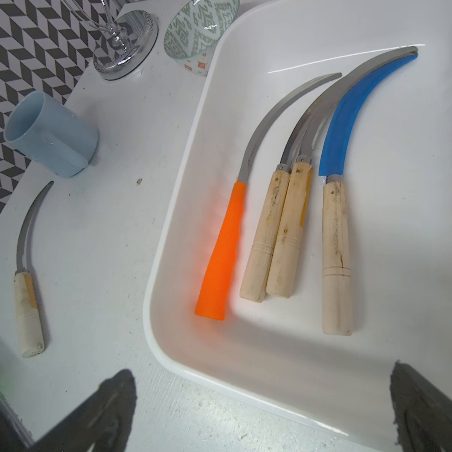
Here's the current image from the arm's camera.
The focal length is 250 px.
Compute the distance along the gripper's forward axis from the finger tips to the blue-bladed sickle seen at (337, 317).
8.7 centimeters
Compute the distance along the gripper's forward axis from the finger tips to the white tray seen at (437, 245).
12.0 centimeters
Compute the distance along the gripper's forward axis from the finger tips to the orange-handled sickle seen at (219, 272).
15.3 centimeters
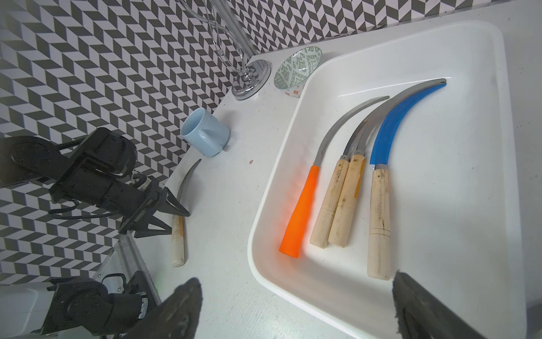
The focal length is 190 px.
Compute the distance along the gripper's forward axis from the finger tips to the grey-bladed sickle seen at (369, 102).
29.3 centimeters
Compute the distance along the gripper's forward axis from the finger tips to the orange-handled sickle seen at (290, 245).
14.0 centimeters
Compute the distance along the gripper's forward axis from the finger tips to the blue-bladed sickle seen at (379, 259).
8.7 centimeters
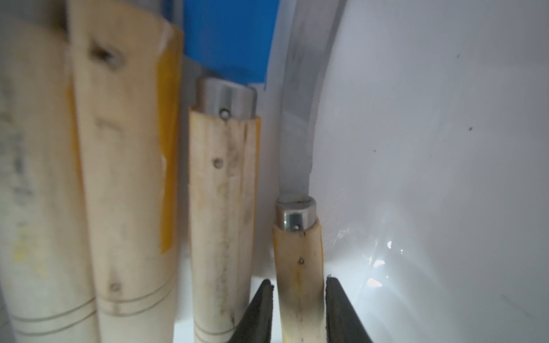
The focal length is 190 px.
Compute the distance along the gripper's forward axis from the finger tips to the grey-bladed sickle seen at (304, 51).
1.9 centimeters
